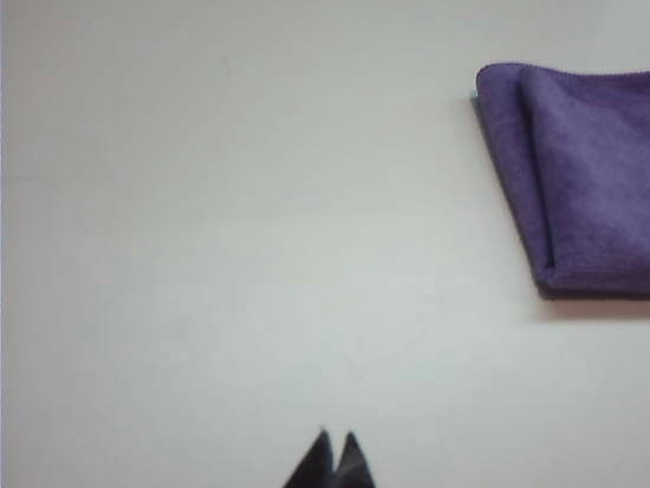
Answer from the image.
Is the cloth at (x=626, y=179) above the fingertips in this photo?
yes

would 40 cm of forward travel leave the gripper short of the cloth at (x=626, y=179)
no

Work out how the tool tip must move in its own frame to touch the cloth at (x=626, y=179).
right by 12.4 cm, down by 2.3 cm, forward by 18.1 cm

